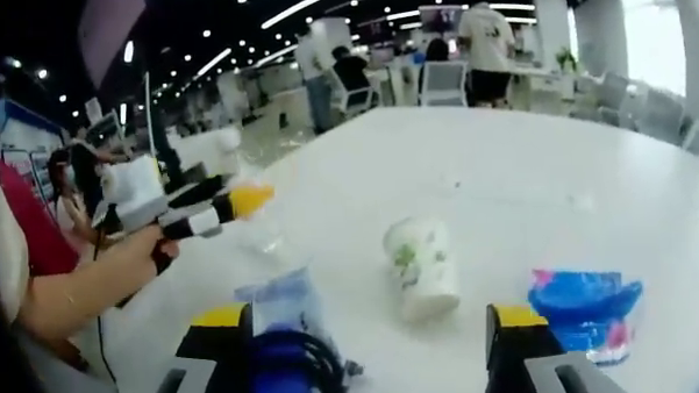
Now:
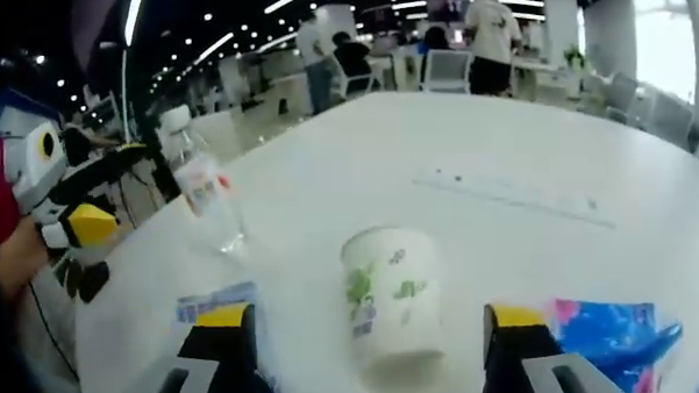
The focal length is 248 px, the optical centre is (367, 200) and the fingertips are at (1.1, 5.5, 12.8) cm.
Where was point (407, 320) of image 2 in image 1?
[441, 275]
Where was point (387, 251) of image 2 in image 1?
[423, 232]
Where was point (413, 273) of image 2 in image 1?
[442, 245]
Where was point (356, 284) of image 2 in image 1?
[404, 253]
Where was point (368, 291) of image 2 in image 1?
[413, 257]
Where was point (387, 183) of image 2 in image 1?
[405, 188]
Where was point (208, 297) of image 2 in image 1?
[265, 284]
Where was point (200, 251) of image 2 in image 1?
[246, 251]
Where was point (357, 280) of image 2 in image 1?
[405, 251]
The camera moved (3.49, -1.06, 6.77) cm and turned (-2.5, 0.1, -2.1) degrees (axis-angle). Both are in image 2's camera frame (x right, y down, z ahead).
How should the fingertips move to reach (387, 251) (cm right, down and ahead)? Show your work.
In image 1: (423, 232)
Lens distortion: small
With the camera's turn undone = (423, 232) rotated by (2.5, -0.1, 2.1) degrees = (421, 223)
Shift in x = 421 - 387 = 34 px
Pixels from centre = 421 - 367 = 54 px
Depth = (focal length * move right - pixels from centre * move ahead) / shift = (248 * 3.49 - 54 * 6.77) / 34 = (865.52 - 365.58) / 34 = 499.94 / 34 = 14.7 cm
Right of the camera = (x - centre x) * depth / focal length = (387 - 367) * 14.7 / 248 = 1.2 cm
Down from the camera = (y - centre y) * depth / focal length = (251 - 200) * 14.7 / 248 = 3.0 cm
Offset = (right, down, depth) - fingertips = (1.2, 3.0, 14.7) - (1.1, 5.5, 12.8) = (0.1, -2.5, 1.9) cm
Between the fingers? no
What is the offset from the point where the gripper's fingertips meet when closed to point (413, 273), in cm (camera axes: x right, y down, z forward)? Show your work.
In image 1: (442, 245)
Lens distortion: small
With the camera's turn undone = (442, 245) rotated by (2.5, -0.1, 2.1) degrees = (440, 237)
Shift in y = 237 - 273 = -36 px
Pixels from centre = 237 - 200 = 37 px
Depth = (focal length * move down - pixels from centre * move ahead) / shift = (248 * (-1.06) - 37 * 6.77) / (-36) = (-262.88 - 250.49) / (-36) = -513.37 / (-36) = 14.3 cm
Right of the camera: about 2.7 cm
Down from the camera: about 4.4 cm
Offset = (right, down, depth) - fingertips = (2.7, 4.4, 14.3) - (1.1, 5.5, 12.8) = (1.6, -1.1, 1.5) cm
Between the fingers? maybe
